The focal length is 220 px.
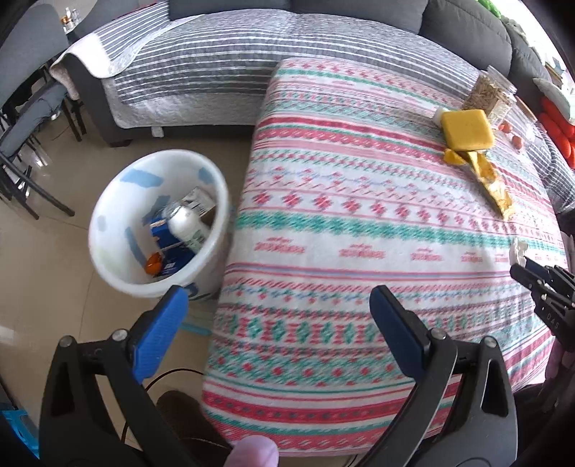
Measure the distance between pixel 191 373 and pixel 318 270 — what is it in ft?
1.43

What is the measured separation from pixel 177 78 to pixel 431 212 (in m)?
0.61

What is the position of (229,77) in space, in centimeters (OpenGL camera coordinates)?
(-11.7, 35.5, -42.9)

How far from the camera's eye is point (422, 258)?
0.17 meters

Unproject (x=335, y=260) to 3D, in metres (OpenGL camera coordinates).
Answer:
(0.046, -0.027, -0.175)

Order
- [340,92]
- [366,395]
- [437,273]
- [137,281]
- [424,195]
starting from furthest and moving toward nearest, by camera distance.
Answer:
1. [340,92]
2. [137,281]
3. [424,195]
4. [437,273]
5. [366,395]

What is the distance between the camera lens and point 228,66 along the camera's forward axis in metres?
0.41

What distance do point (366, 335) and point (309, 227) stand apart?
10.1 centimetres

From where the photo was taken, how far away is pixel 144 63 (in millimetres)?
386

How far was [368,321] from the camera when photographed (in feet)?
0.49

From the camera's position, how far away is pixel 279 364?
0.448ft

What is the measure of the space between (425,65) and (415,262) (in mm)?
490

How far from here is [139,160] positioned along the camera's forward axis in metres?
0.25

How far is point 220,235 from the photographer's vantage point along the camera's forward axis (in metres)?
0.21

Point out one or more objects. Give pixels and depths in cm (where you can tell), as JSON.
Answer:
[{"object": "white bin", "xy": [108, 248], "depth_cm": 21.9}, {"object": "white bottle", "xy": [189, 226], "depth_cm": 24.6}, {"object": "yellow sponge", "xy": [467, 129]}, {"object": "yellow wrapper", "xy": [492, 180]}, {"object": "tissue", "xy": [518, 252]}, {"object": "striped cover", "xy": [216, 65], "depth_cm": 40.2}]

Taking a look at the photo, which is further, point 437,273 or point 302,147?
point 302,147

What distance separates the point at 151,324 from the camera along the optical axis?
7.1 centimetres
